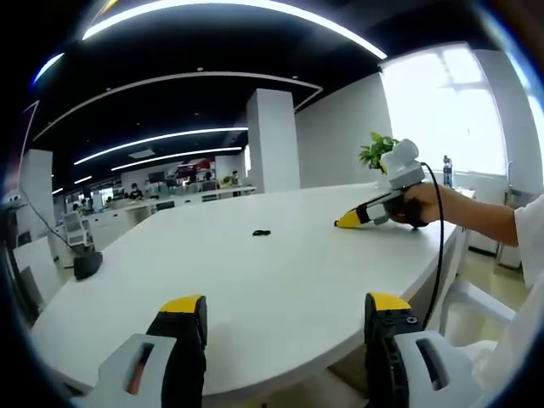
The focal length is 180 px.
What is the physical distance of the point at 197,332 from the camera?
6.6 centimetres

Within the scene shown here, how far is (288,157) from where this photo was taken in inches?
124.65

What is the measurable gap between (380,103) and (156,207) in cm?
387.3

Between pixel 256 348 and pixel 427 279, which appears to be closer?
pixel 256 348

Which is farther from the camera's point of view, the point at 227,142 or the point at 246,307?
the point at 227,142

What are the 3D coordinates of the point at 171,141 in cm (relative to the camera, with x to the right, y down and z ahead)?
(-324.2, -215.1, 436.2)

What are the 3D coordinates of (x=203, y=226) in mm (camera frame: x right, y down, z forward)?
(-195, 33, 433)

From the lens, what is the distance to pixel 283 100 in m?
2.937

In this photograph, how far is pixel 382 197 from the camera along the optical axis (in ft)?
0.934

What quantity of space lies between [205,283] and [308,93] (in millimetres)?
4024

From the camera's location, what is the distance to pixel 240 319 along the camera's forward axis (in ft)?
0.376

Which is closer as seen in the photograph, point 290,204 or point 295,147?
point 290,204

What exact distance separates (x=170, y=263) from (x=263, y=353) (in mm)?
198

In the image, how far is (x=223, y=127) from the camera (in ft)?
14.135

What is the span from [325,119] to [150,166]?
5325mm

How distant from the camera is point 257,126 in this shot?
2888 mm

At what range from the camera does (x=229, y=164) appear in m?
5.202

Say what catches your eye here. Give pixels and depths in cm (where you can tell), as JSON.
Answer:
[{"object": "green plant", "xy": [376, 151], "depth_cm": 98.3}, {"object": "bright window", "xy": [442, 110]}]
